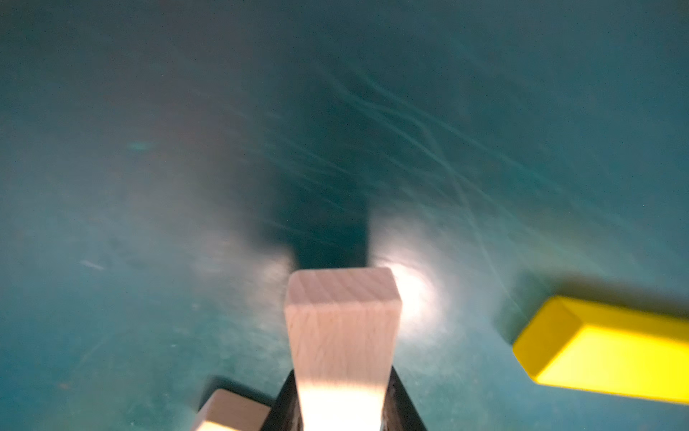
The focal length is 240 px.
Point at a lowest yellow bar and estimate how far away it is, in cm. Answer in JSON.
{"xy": [589, 346], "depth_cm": 8.5}
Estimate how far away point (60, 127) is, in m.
0.062
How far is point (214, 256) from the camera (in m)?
0.081
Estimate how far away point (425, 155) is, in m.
0.067
